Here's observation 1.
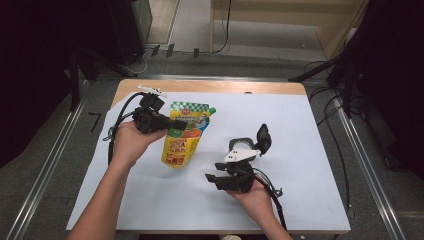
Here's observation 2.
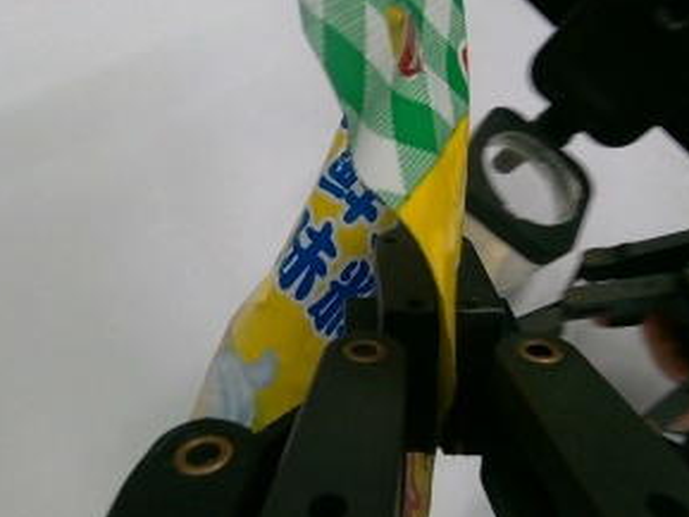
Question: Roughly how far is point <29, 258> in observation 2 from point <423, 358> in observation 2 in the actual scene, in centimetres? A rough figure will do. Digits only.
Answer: 22

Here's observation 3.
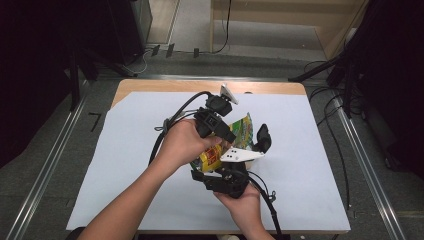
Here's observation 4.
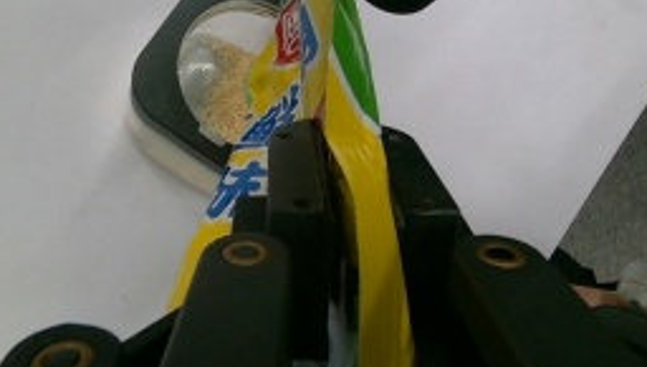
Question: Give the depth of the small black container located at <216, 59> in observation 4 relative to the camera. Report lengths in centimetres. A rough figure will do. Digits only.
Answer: 21

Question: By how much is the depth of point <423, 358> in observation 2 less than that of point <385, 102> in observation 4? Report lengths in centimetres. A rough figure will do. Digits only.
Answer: 23

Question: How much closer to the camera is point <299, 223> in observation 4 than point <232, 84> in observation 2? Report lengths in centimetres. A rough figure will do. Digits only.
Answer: 24

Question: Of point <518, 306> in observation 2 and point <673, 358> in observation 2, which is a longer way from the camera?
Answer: point <518, 306> in observation 2

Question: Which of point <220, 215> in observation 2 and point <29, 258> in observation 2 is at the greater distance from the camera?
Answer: point <220, 215> in observation 2

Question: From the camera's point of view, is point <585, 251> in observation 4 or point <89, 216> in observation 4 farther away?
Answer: point <585, 251> in observation 4

